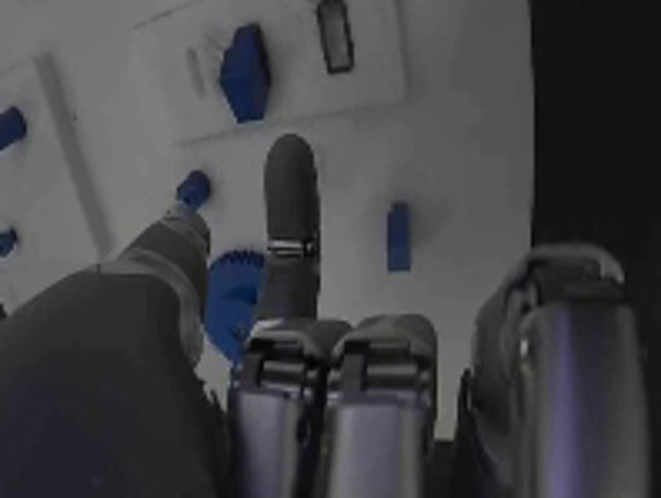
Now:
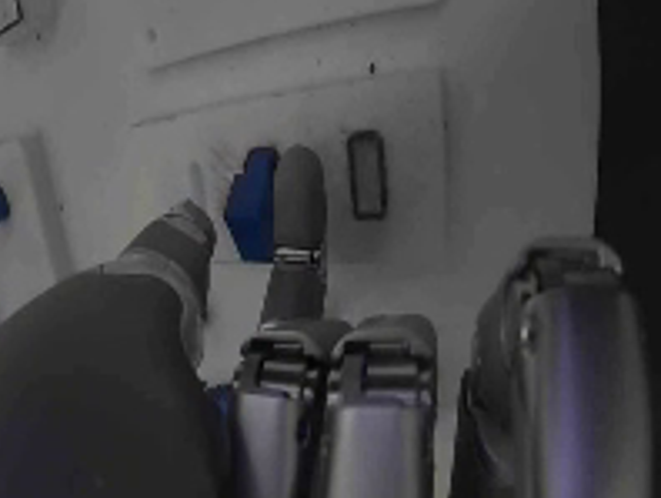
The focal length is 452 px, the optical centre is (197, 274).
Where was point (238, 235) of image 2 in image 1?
[233, 97]
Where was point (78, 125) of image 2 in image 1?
[84, 38]
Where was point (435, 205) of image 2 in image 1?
[394, 52]
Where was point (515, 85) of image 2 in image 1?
out of view
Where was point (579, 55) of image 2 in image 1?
out of view
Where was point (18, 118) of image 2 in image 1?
[28, 43]
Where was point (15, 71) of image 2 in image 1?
[23, 2]
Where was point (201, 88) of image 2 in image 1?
out of view
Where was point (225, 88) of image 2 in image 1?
out of view
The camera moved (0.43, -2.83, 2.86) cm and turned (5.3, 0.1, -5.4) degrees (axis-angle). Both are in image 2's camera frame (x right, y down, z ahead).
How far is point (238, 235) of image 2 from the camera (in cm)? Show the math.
Match in image 1: (233, 97)
Lens distortion: too large to triangulate
Depth ≈ 14.6 cm
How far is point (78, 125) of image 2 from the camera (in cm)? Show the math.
Match in image 1: (84, 38)
Lens distortion: too large to triangulate
Depth ≈ 20.1 cm
